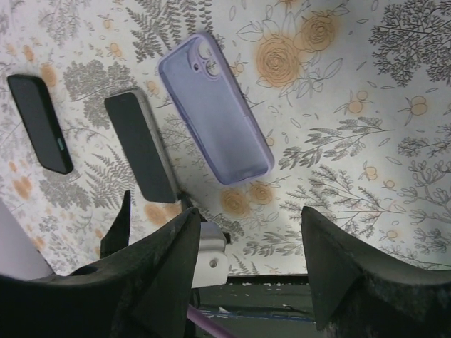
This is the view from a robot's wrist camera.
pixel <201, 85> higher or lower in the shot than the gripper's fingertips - higher
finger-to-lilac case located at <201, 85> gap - 7.9 inches
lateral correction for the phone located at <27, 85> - left
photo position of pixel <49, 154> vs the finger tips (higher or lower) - higher
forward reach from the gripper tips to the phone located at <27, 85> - 11.3 inches
